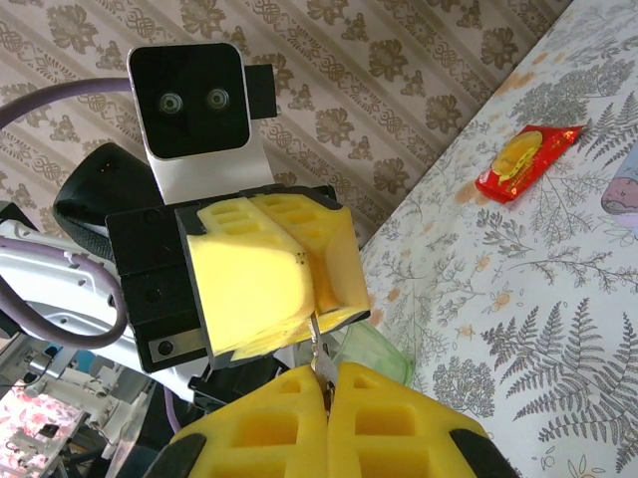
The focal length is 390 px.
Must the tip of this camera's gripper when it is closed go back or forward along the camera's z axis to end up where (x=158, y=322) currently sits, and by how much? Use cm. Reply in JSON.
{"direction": "forward", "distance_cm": 6.7}

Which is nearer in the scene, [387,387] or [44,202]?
[387,387]

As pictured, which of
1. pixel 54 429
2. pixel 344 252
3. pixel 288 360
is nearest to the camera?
pixel 344 252

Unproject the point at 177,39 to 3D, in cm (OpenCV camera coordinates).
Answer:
(-22.8, -31.6, 61.1)

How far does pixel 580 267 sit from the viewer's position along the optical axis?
0.30 metres

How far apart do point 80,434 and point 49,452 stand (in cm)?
25.7

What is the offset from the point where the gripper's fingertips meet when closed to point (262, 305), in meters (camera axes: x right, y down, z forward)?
(-0.016, -0.019, 0.003)

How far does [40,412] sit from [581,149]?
4.55 m

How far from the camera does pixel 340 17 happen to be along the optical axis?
2.056 ft

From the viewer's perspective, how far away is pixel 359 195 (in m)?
0.72

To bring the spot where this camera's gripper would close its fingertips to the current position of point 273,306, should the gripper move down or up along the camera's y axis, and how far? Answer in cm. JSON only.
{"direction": "up", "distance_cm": 1.9}

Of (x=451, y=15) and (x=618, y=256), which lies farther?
(x=451, y=15)

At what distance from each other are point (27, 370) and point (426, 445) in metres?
1.06

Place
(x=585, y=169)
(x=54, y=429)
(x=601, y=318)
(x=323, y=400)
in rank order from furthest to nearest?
1. (x=54, y=429)
2. (x=585, y=169)
3. (x=601, y=318)
4. (x=323, y=400)

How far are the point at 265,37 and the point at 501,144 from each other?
402 millimetres

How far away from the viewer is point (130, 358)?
38.5 centimetres

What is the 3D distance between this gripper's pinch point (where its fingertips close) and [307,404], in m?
0.02

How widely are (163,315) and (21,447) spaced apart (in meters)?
4.17

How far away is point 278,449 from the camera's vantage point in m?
0.06

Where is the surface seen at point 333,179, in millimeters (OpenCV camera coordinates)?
(21, -106, 703)

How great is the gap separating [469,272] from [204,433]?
0.38 meters

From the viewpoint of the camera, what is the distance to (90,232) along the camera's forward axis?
21.7cm

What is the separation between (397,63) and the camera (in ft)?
2.16

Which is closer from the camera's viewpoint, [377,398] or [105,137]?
[377,398]

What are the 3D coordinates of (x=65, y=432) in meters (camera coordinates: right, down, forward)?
(-2.230, 1.687, 3.341)

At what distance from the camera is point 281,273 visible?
93 millimetres

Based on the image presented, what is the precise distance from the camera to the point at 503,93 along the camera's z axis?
0.58m
